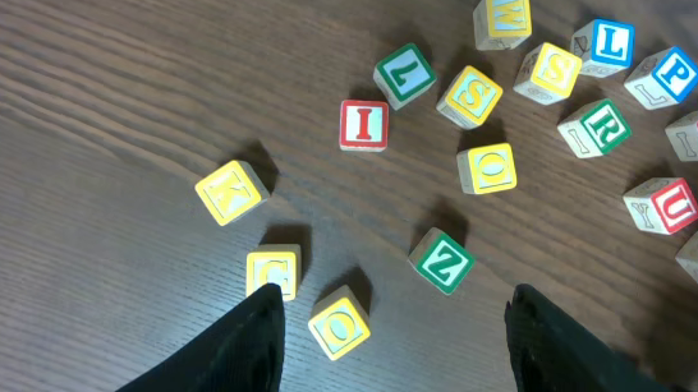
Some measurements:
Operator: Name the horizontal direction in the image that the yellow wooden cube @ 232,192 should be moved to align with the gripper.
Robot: Right.
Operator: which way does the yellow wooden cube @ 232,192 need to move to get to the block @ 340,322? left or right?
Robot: Right.
